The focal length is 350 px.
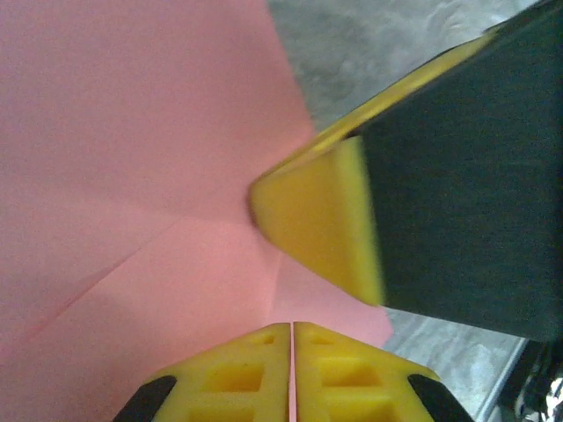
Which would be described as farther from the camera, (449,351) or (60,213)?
(449,351)

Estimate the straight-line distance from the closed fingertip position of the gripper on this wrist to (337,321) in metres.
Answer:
0.036

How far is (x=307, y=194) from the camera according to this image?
72 millimetres

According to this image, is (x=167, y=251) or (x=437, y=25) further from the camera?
(x=437, y=25)

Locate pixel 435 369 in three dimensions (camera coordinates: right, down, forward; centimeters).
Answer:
(7.7, 8.1, 17.5)

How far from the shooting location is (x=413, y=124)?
57 millimetres

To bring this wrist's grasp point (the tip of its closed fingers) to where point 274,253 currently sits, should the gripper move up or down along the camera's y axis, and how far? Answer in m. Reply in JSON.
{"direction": "up", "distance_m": 0.023}

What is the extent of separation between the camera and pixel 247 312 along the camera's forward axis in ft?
0.326

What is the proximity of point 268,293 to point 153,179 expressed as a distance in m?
0.047

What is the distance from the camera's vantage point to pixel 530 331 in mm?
64

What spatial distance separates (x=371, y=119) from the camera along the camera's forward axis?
6.1 centimetres

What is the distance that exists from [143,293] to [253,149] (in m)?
0.046

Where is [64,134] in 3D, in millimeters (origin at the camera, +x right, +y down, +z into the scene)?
(-44, -15, 67)

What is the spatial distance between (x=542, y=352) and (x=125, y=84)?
320mm

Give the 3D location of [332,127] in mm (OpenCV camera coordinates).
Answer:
(14, -25, 102)

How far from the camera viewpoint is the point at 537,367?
25.4cm

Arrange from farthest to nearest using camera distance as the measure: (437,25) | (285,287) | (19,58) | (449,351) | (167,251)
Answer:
(449,351) > (437,25) > (285,287) > (167,251) > (19,58)

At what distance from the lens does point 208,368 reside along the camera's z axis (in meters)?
0.067

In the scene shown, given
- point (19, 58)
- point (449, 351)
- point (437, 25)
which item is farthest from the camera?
point (449, 351)

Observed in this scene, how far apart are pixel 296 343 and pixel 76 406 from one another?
0.165 ft

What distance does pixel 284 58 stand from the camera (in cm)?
9.6

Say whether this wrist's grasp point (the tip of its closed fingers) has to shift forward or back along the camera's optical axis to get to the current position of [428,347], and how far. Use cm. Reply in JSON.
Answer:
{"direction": "forward", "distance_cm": 7.5}

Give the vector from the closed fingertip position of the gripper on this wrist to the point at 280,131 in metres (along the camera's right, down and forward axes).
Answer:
(-0.003, -0.058, 0.005)

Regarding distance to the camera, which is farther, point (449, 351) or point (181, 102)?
point (449, 351)

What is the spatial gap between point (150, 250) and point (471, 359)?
0.661 feet

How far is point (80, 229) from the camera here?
7.1 cm

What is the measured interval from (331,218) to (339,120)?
0.170 ft
